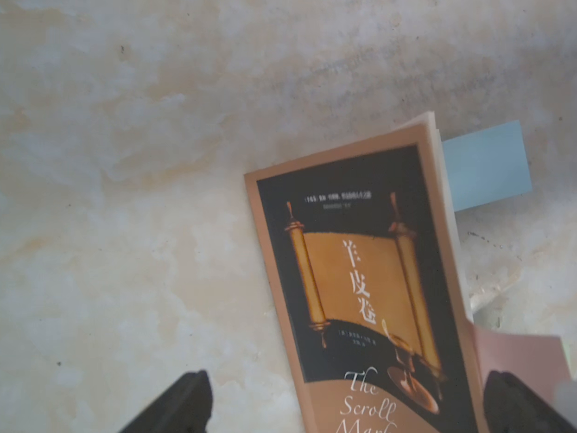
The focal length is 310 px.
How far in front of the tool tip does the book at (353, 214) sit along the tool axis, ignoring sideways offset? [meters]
0.078 m

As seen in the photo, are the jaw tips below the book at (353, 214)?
yes

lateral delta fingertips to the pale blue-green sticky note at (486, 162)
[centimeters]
right 12.2 cm

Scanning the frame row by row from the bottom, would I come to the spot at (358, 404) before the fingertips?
yes

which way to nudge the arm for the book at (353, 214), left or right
right

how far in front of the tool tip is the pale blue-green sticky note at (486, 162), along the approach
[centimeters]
17.1 cm

